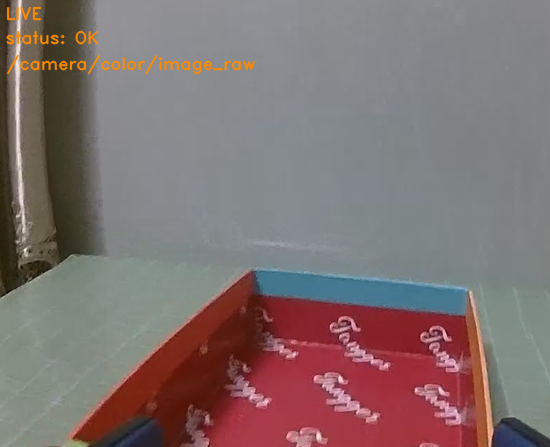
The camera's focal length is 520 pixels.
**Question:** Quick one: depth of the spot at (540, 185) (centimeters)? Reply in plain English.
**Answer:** The depth is 53.4 cm.

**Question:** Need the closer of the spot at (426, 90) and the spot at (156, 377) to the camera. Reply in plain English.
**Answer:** Closer: the spot at (156, 377)

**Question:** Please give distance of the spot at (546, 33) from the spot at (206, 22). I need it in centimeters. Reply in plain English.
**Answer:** Best guess: 39.7 cm.

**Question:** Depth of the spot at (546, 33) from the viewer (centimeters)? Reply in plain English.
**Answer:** The spot at (546, 33) sits about 50.1 cm away.

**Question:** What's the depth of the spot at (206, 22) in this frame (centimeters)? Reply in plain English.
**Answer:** It's 61.2 cm away.

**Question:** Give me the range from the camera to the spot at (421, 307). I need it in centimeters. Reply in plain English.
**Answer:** About 36.4 cm from the camera.

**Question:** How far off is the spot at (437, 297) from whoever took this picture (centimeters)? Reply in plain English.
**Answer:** About 35.9 cm from the camera.

